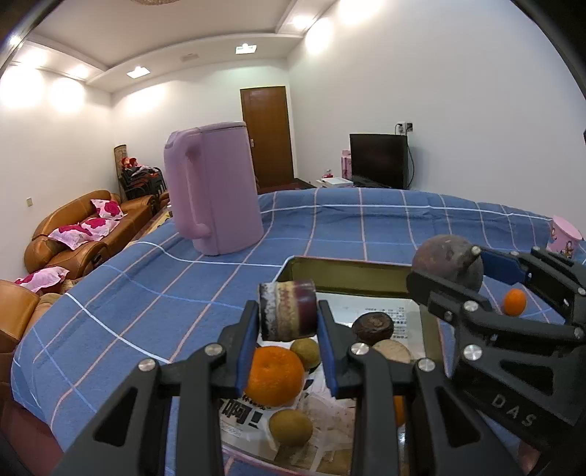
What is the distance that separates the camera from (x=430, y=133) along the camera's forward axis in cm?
116.5

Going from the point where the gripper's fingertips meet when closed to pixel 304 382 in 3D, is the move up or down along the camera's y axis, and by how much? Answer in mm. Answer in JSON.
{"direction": "down", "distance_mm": 60}

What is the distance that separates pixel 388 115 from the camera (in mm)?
1512

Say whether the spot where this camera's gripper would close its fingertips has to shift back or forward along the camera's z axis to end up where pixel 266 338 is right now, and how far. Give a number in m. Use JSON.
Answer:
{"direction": "back", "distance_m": 0.022}

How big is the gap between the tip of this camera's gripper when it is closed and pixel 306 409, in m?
0.083

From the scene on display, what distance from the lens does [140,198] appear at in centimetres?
302.6

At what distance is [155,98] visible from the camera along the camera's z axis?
2.933 m

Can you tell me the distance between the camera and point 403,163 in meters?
1.378

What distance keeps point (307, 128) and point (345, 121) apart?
1.328m

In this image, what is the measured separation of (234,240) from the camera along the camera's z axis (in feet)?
1.206

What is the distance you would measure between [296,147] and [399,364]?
4488 mm

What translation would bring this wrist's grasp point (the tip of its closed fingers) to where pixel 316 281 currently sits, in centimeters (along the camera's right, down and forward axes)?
(3.4, 0.1, 12.4)

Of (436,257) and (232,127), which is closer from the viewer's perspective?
(436,257)

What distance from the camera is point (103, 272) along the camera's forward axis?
275mm

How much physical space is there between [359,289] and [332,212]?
212mm

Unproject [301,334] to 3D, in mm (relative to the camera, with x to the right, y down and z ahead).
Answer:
(7, 43, 108)

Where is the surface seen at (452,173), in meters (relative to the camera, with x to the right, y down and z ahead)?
(1.073, -0.498, 1.090)

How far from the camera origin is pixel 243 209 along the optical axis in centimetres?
36.6

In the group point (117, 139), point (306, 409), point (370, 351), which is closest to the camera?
point (370, 351)

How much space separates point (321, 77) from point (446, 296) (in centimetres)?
326.6

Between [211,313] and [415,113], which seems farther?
[415,113]

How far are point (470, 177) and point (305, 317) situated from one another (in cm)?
146.6

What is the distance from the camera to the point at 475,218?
328 mm

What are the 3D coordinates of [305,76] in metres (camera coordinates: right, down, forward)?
(0.301, -2.755, 2.762)

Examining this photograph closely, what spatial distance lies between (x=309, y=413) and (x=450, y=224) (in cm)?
40.2

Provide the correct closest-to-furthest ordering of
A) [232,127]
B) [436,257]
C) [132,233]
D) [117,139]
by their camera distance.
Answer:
[436,257], [232,127], [132,233], [117,139]

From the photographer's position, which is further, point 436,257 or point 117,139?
point 117,139
